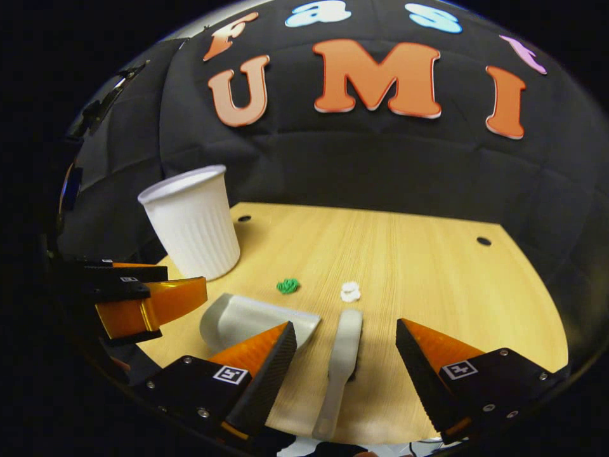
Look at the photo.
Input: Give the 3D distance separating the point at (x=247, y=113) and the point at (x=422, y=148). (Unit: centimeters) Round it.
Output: 54
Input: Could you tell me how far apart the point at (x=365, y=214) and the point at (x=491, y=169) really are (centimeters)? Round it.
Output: 44
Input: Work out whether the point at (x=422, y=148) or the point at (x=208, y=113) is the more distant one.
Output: point at (x=208, y=113)
